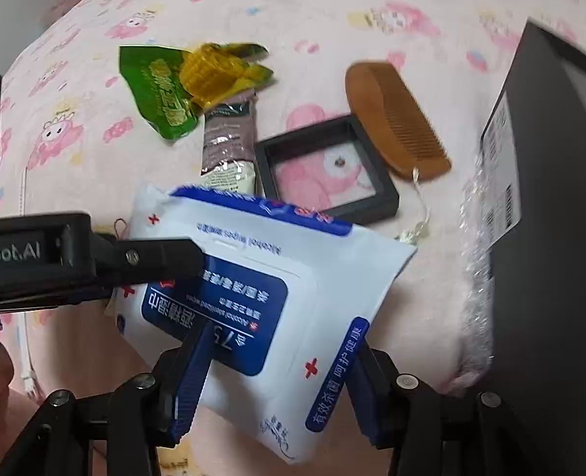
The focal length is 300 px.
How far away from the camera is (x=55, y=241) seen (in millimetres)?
62

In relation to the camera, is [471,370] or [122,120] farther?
[122,120]

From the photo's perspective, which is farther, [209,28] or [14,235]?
[209,28]

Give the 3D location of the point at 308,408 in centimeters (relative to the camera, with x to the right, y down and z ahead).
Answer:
(0.7, 6.3, 9.8)

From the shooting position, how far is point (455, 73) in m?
0.205

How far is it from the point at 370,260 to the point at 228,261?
59mm

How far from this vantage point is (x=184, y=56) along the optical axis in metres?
0.227

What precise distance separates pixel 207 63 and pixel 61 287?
213mm

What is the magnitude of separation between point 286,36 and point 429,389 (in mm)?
300

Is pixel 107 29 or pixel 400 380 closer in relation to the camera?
pixel 400 380

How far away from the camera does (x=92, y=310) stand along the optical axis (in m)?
0.166

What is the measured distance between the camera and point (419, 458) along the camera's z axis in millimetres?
47

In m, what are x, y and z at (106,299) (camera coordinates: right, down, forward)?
(-0.123, 0.041, 0.168)

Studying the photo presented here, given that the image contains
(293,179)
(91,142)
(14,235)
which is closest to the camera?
(14,235)

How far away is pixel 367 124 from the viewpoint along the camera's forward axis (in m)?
0.183

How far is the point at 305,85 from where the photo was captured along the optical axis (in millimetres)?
216

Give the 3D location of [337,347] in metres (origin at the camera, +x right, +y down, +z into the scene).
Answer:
(0.016, 0.039, 0.101)

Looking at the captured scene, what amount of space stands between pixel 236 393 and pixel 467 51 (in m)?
0.336

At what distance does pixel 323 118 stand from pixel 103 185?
178mm

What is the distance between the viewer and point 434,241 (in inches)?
6.06

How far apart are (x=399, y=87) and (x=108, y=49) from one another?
0.372 m

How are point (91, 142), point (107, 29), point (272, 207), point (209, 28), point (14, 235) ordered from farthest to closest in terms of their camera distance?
point (107, 29), point (209, 28), point (91, 142), point (272, 207), point (14, 235)

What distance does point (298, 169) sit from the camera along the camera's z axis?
0.185 metres
